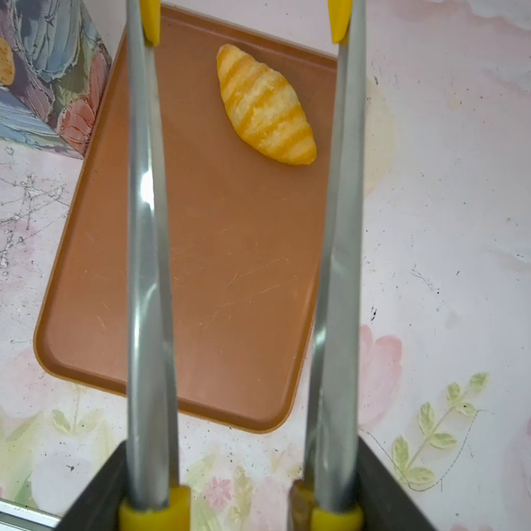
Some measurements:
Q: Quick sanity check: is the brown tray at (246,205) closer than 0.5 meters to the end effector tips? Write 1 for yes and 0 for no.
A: 1
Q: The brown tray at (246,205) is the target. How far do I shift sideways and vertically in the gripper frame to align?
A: 0.008 meters to the right and 0.035 meters down
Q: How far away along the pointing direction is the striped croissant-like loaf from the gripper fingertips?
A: ~0.299 meters
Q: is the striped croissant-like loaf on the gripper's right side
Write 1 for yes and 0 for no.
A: 1
